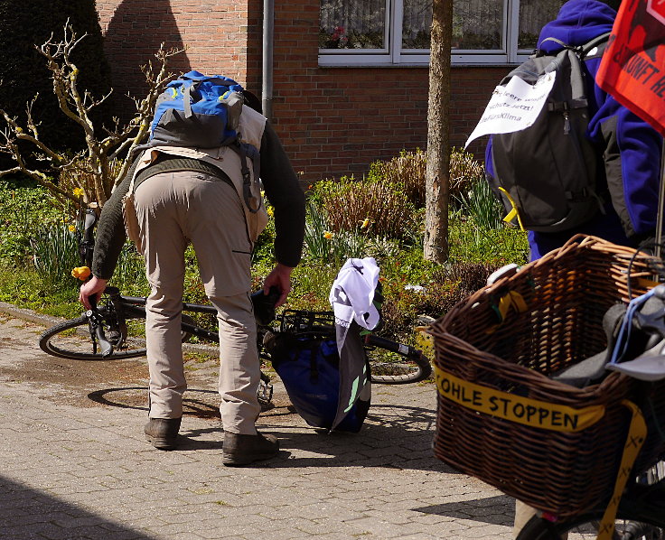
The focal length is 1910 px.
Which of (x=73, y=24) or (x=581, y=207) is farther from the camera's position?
(x=73, y=24)

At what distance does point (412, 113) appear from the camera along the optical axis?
24834 mm

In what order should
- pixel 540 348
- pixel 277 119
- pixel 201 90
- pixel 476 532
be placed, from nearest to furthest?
pixel 540 348 < pixel 476 532 < pixel 201 90 < pixel 277 119

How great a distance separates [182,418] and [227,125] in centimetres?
219

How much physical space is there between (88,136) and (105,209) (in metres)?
8.15

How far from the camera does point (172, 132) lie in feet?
29.3

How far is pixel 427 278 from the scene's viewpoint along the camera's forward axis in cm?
1442

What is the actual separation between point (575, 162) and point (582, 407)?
85.9 inches

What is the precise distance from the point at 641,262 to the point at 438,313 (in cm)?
791

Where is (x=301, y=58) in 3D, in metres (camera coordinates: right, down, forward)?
(-0.37, -2.55, 22.91)

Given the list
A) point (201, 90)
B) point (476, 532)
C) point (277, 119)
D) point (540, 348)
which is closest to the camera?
point (540, 348)

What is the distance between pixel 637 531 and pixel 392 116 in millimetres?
19139

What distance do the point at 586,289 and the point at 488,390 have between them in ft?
4.06

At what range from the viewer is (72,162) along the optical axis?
17.9m

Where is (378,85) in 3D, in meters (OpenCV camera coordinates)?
(0.58, -2.36, 24.36)

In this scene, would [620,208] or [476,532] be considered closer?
[620,208]

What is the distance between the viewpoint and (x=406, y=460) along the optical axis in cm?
926

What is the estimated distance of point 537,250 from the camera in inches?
280

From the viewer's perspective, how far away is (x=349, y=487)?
8.55 meters

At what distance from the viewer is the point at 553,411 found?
177 inches

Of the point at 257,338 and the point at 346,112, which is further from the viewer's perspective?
the point at 346,112

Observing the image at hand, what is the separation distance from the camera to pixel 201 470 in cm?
884

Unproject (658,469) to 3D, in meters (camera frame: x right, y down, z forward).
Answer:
(1.05, 0.64, 6.13)
